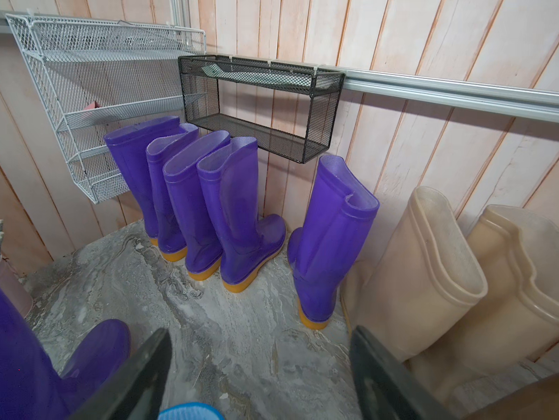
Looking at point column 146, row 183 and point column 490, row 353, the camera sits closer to point column 490, row 353.
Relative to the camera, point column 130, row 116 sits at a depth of 48.1 cm.
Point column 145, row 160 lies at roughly 45.3 cm from the camera.
